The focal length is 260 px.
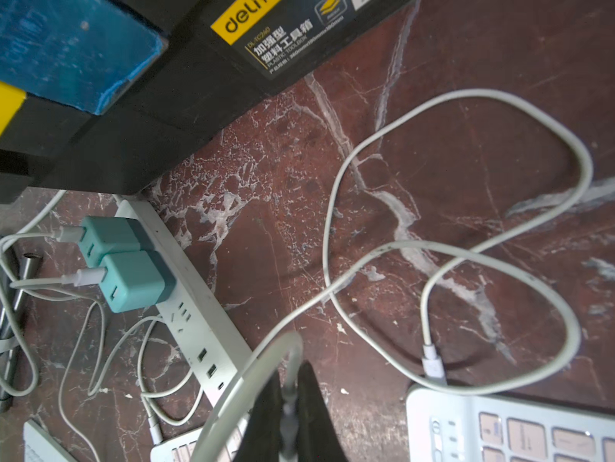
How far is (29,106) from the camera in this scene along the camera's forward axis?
0.12 m

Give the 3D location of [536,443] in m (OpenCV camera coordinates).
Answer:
(0.113, 0.098, 0.141)

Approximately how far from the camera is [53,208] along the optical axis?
0.37m

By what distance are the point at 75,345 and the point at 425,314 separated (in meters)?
0.45

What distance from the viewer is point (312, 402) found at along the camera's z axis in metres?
0.07

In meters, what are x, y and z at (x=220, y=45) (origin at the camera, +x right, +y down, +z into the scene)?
(-0.050, -0.099, 0.144)

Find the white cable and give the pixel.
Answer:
[578, 168]

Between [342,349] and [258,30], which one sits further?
[342,349]

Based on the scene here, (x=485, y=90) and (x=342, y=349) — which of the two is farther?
(x=342, y=349)

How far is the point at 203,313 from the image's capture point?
21.1 cm

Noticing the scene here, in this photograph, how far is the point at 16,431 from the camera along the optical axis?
42.2cm

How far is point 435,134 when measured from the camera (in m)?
0.16

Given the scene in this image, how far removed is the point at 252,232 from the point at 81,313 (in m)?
0.31

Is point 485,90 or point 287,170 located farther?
point 287,170

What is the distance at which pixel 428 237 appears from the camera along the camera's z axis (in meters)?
0.17

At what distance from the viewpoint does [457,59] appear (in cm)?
15.9

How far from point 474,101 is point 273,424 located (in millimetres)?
179

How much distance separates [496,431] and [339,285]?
0.349 feet
